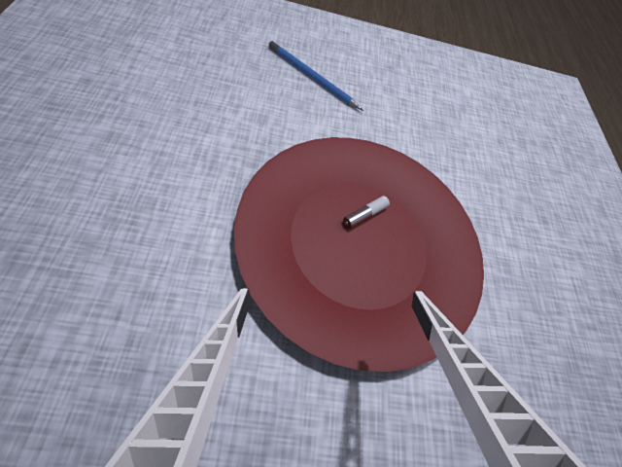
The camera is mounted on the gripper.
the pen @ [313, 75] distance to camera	0.35 metres.
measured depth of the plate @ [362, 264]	0.26 metres.
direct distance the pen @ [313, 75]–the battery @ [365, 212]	0.18 metres.
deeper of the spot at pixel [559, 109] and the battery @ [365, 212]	The spot at pixel [559, 109].
